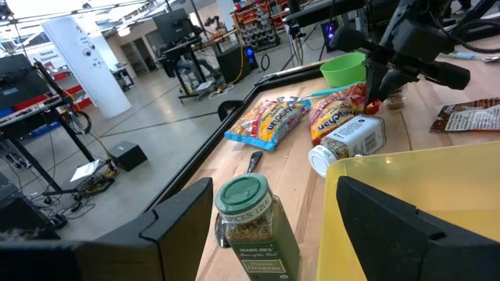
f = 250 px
Question: Would a gripper moving from the green-lidded jar at pixel column 259, row 233 to the spice jar at pixel column 358, row 137 need to go rightward in the frame?
Answer: yes

Question: Relative to the spice jar at pixel column 358, row 137, is steering to the right a move away from or toward it?
Answer: toward

Question: In a nearest-first ordering of the spice jar at pixel column 358, row 137 and the green-lidded jar at pixel column 259, row 233 by distance from the camera, would placing the green-lidded jar at pixel column 259, row 233 first be correct or wrong?
Answer: correct

Question: Taking the top-left corner as the origin, which would have the maximum y pixel coordinate, the packet at pixel column 266, row 124 or the green-lidded jar at pixel column 259, row 233?
Answer: the green-lidded jar

